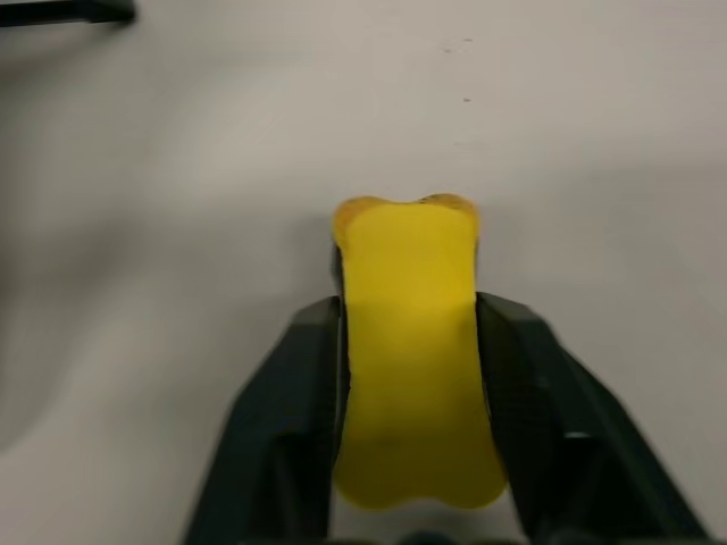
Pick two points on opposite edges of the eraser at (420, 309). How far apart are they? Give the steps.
Real size ≈ 6.2 cm
Edge pixels: (420, 201), (420, 497)
Size in pixels = 497 - 201 = 296 px
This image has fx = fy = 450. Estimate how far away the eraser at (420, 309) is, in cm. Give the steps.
Distance = focal length * real size / size in pixels = 450 * 6.2 / 296 = 9.4 cm
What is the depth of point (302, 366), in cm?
7.0
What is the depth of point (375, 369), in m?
0.090
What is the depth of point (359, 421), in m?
0.088
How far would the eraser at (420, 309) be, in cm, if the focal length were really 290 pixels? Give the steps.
Distance = focal length * real size / size in pixels = 290 * 6.2 / 296 = 6.1 cm
